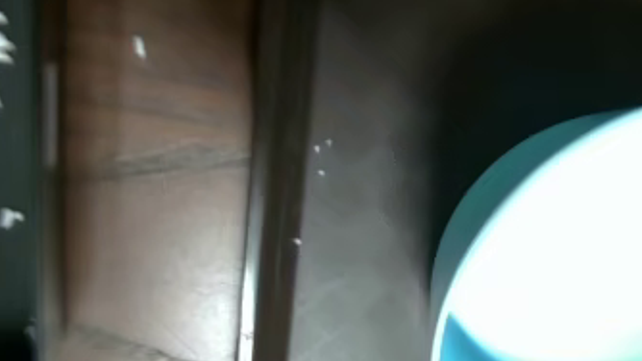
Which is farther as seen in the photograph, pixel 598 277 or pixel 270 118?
pixel 598 277

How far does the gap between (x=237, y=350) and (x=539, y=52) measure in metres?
0.12

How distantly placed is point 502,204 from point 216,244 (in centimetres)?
8.4

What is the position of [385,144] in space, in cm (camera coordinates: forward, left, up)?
(17.3, -1.8, 0.9)

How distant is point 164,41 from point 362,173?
62 millimetres

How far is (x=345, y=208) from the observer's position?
0.18 m

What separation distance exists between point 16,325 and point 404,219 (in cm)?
11.4

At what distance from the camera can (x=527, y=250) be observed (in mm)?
182

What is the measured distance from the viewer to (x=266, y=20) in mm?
162

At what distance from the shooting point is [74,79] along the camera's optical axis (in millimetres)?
164

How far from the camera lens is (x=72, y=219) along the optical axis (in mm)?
173

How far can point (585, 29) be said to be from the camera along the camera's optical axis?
17.0 cm

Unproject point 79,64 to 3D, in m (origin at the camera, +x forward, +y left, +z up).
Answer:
(0.163, 0.061, 0.029)

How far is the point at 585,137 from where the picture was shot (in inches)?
5.06

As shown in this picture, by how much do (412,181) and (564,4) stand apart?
0.06 metres

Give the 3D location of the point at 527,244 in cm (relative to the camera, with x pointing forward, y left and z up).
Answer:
(18.2, -6.1, -1.9)

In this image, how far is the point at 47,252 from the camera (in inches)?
6.78

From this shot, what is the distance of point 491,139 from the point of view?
0.17m

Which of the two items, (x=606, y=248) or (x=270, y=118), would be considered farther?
(x=606, y=248)

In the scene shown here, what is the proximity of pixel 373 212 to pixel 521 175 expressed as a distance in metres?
0.04
